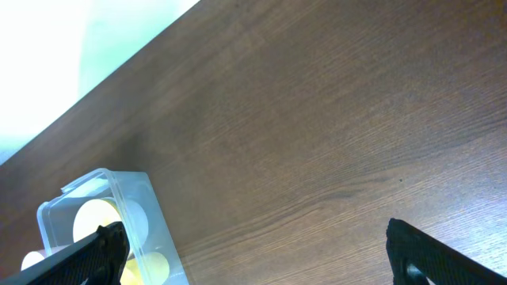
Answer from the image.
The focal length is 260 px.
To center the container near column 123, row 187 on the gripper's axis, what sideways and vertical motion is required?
20.8 centimetres left and 16.8 centimetres down
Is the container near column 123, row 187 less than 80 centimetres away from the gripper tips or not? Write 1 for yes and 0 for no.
1
